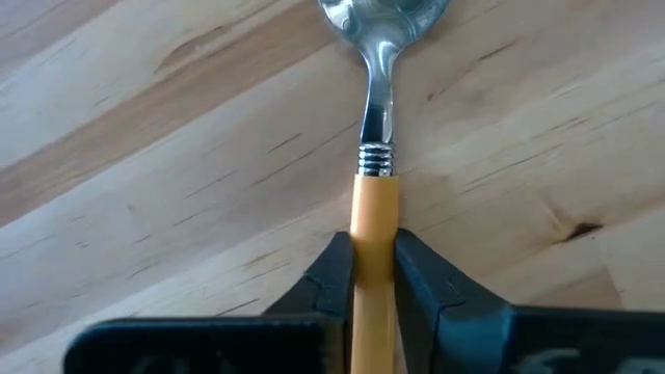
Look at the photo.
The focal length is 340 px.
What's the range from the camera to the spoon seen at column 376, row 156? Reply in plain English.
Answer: I'd say 10 centimetres.
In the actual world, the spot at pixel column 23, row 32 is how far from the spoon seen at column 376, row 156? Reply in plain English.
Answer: Estimated: 12 centimetres.
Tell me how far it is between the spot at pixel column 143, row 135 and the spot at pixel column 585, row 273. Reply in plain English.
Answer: Roughly 15 centimetres.
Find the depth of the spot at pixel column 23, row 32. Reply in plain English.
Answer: Around 10 centimetres.
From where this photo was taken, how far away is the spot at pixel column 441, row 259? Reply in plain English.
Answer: I'd estimate 8 centimetres.
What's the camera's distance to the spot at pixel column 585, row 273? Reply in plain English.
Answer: I'd say 10 centimetres.
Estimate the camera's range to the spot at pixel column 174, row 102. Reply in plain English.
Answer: Roughly 10 centimetres from the viewpoint.
